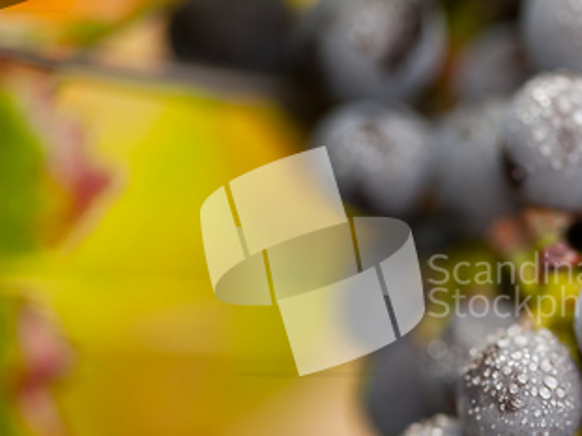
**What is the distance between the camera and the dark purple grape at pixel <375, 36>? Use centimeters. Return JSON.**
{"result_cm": 11.3}

